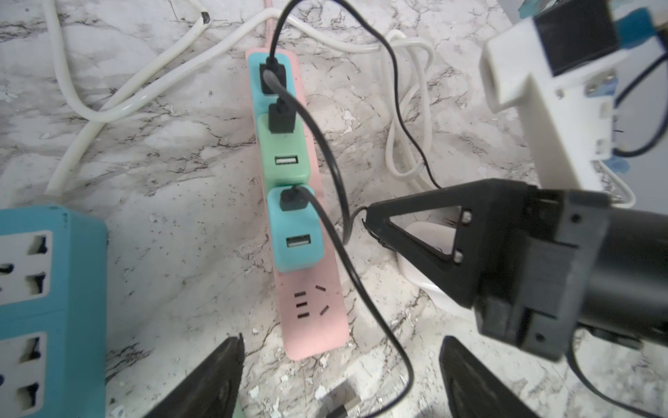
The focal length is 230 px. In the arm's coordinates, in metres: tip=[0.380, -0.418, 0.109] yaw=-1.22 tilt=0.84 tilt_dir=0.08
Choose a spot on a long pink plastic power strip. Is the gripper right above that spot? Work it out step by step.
Long pink plastic power strip: at (310, 325)
Spot straight below the gripper: (310, 328)
Offset right in the image: about 0.001 m
Offset up in the image: about 0.002 m
Image right, in the arm's axes = (cos(yaw), sin(yaw)) = (cos(-1.22), sin(-1.22)) = (0.344, -0.939)
Image up, in the arm's axes = (-sin(yaw), cos(yaw)) = (0.939, 0.344)
Move = offset right * image right + offset up * image up = 0.001 * (0.344, -0.939) + 0.002 * (0.939, 0.344) = (0.002, 0.000) m
Goal = tip + move = (0.380, -0.418) + (0.002, 0.000) = (0.382, -0.418) m
Length of the move = sqrt(0.002^2 + 0.000^2) = 0.002 m
Lined up (within 0.02 m)? 0.002 < 0.02, so yes
